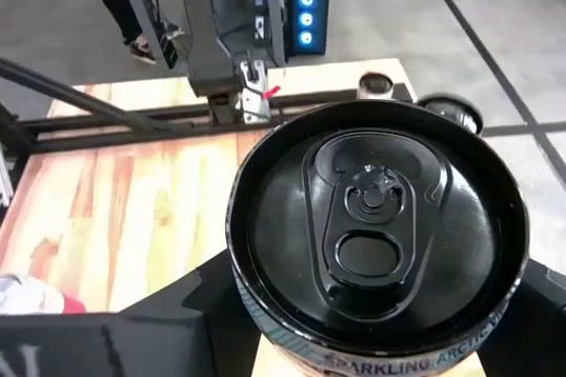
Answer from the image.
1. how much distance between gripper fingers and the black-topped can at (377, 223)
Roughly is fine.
approx. 3 cm
